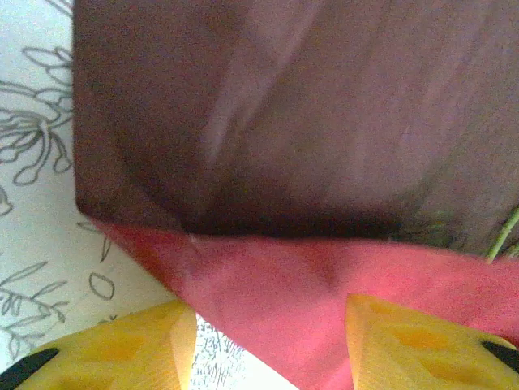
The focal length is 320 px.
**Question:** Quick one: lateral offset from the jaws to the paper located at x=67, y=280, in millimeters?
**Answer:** left 48

